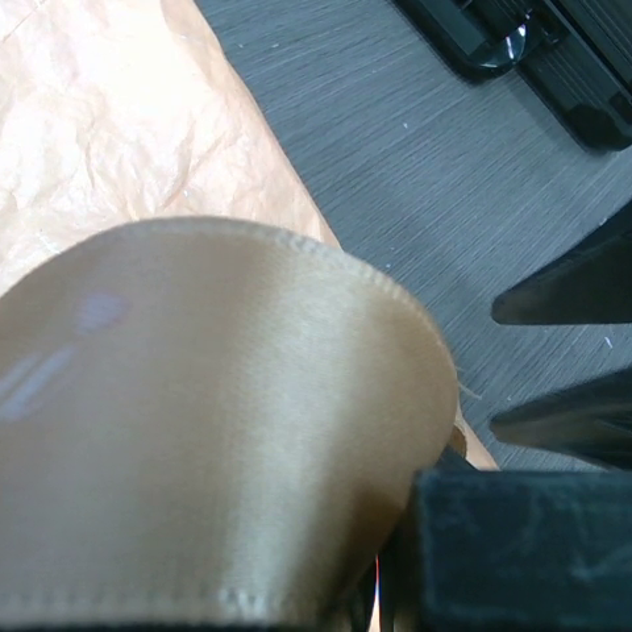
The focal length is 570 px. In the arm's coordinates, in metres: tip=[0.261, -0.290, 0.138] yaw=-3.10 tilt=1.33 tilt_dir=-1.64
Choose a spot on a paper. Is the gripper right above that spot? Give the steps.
Paper: pixel (38, 121)
Where the gripper would land: (256, 466)
Offset right in the image: about -0.099 m
Offset up in the image: about 0.088 m
Image right, in the arm's axes = (cos(yaw), sin(yaw)) = (cos(-3.10), sin(-3.10)) = (-0.999, -0.042)
Image up, in the arm's axes = (-sin(yaw), cos(yaw)) = (0.042, -0.999)
Move = offset right * image right + offset up * image up = -0.099 * (-0.999, -0.042) + 0.088 * (0.042, -0.999) = (0.103, -0.084) m
New position = tip + move = (0.261, -0.290) + (0.103, -0.084) = (0.364, -0.374) m
Distance to move = sqrt(0.103^2 + (-0.084)^2) = 0.133 m
Lined up (within 0.02 m)? 0.133 >= 0.02, so no
